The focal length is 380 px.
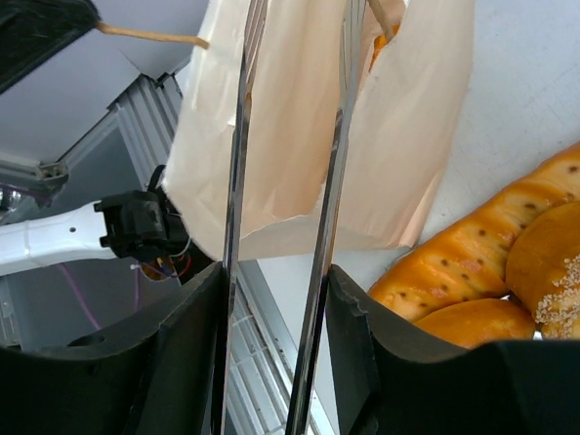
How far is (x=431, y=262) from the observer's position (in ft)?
1.27

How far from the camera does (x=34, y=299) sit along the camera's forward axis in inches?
29.83

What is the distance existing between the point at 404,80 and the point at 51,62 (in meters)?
0.59

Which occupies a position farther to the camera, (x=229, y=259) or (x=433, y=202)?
(x=433, y=202)

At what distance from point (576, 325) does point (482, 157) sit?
208 mm

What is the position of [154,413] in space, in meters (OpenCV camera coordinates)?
(-0.025, 0.037, 0.070)

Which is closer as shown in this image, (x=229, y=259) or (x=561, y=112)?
(x=229, y=259)

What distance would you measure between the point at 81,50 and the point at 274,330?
518 mm

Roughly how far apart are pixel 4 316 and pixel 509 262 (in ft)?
3.06

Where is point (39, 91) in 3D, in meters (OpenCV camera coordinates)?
(-0.407, -0.205, 0.622)

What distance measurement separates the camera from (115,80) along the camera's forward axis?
67.1cm

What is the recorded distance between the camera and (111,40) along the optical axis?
1.976ft

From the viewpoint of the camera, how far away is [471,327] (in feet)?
1.11

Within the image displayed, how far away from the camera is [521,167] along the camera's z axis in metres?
0.41

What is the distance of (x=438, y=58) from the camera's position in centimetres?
24.8

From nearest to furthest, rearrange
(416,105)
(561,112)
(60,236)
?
(416,105) → (561,112) → (60,236)

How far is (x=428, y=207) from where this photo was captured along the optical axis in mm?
425

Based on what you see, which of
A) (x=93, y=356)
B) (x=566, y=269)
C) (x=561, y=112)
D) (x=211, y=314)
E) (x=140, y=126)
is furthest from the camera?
(x=140, y=126)

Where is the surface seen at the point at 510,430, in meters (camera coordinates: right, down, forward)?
(0.018, 0.018, 0.031)

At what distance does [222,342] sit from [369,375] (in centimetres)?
7.8

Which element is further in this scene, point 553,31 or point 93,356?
point 553,31

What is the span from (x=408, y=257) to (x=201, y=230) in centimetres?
24.7

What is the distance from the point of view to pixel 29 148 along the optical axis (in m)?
0.72
